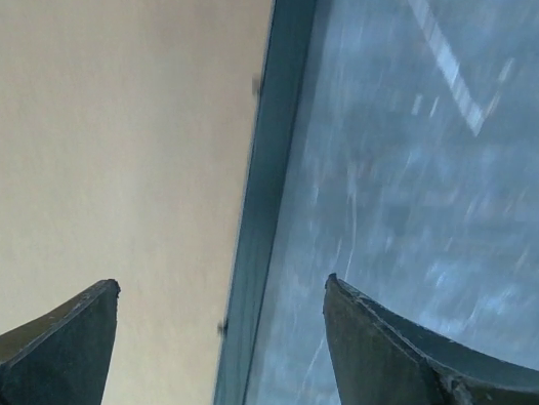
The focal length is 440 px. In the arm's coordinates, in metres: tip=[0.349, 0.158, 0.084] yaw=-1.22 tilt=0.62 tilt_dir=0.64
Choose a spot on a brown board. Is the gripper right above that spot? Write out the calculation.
Brown board: pixel (23, 123)
Going straight down, the gripper lands at: (251, 228)
Offset right in the picture ≈ -0.116 m
Offset up in the picture ≈ 0.051 m
Picture right, in the arm's axes = (cos(yaw), sin(yaw)) = (cos(-1.22), sin(-1.22)) = (0.344, -0.939)
Picture up, in the arm's axes = (-sin(yaw), cos(yaw)) = (0.939, 0.344)
Move = offset right · picture right + offset up · picture up = -0.116 · (0.344, -0.939) + 0.051 · (0.939, 0.344) = (0.008, 0.126) m
Target = tip + move = (0.349, 0.158) + (0.008, 0.126) = (0.357, 0.284) m
Length of the move = √(0.008² + 0.126²) = 0.126 m
Lined up (within 0.02 m)? 0.126 ≥ 0.02, so no
